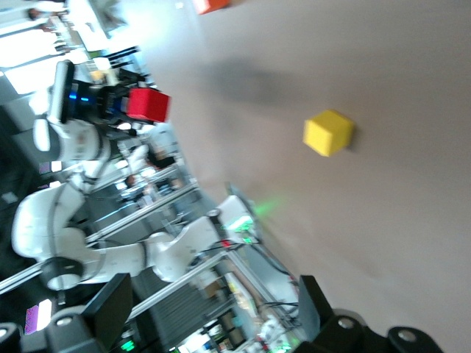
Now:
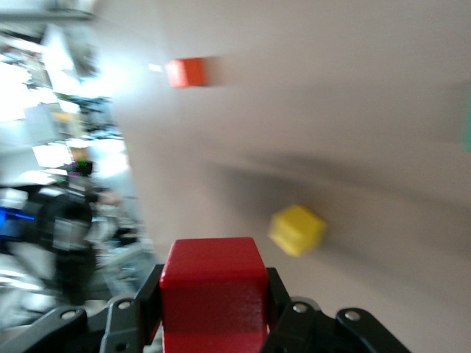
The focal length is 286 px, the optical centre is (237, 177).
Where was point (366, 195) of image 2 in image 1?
[391, 84]
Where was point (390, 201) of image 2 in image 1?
[415, 85]
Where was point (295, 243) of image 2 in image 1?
[326, 142]
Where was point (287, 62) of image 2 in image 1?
out of view
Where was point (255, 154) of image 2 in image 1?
[285, 68]
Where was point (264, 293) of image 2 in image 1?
on the gripper
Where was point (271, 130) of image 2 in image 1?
[298, 39]
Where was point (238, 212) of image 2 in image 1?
[274, 131]
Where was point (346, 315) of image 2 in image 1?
on the gripper
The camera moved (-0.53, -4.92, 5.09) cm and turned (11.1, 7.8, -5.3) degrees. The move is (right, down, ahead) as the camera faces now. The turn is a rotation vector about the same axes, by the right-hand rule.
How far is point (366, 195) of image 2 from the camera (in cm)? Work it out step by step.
Match in image 1: (391, 84)
Lens distortion: small
Without the rotation = (391, 84) rotated by (-11.1, -7.8, 5.3) degrees = (344, 157)
Shift in y = 157 - 195 = -38 px
Pixels from centre = 157 - 177 = -20 px
Depth = (focal length × move down - pixels from centre × move ahead) / shift = (286 × (-4.92) - (-20) × 5.09) / (-38) = (-1407.12 - (-101.8)) / (-38) = -1305.32 / (-38) = 34.4 cm
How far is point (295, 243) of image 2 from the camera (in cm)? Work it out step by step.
Match in image 1: (326, 142)
Lens distortion: small
Without the rotation = (326, 142) rotated by (-11.1, -7.8, 5.3) degrees = (285, 204)
Shift in y = 204 - 243 = -39 px
Pixels from centre = 204 - 177 = 27 px
Depth = (focal length × move down - pixels from centre × move ahead) / shift = (286 × (-4.92) - 27 × 5.09) / (-39) = (-1407.12 - 137.43) / (-39) = -1544.55 / (-39) = 39.6 cm
